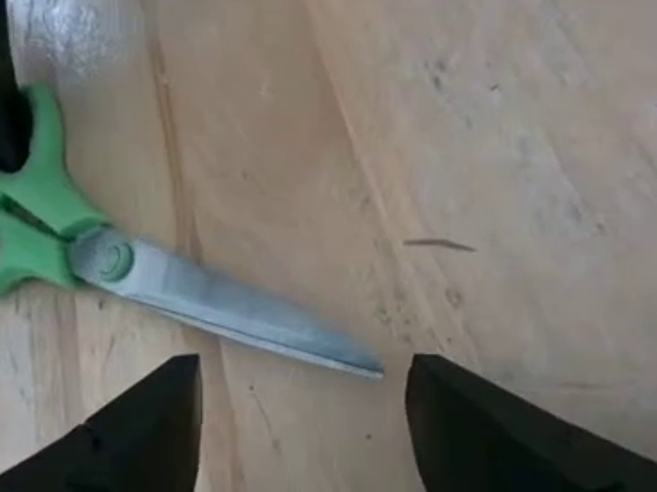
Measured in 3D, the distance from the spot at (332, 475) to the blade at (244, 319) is 1.5 inches.
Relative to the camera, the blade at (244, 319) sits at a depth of 5.2 inches.
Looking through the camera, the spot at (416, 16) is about 5.8 inches away.
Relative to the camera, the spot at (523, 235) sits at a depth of 4.8 inches.
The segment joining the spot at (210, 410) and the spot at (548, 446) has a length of 3.3 inches.
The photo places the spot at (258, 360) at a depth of 5.3 inches.
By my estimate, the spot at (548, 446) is 2.8 inches from the camera.
